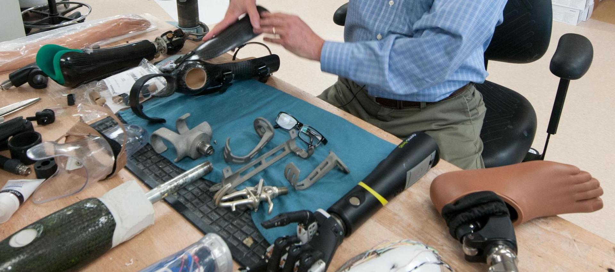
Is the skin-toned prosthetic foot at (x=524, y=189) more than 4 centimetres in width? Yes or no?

yes

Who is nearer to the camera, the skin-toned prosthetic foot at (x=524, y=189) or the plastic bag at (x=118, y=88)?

the skin-toned prosthetic foot

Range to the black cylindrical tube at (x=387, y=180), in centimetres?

81.6 centimetres

